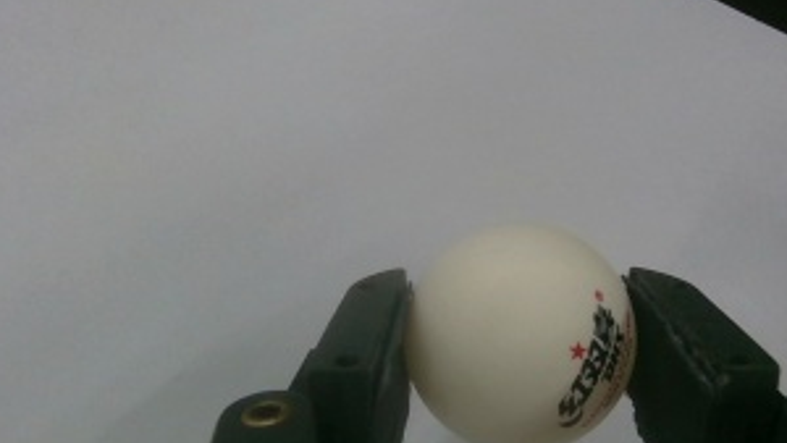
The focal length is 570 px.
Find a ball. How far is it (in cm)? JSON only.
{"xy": [518, 336], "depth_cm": 7.1}
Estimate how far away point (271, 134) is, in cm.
21.0
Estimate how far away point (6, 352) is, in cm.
14.5
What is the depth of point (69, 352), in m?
0.148
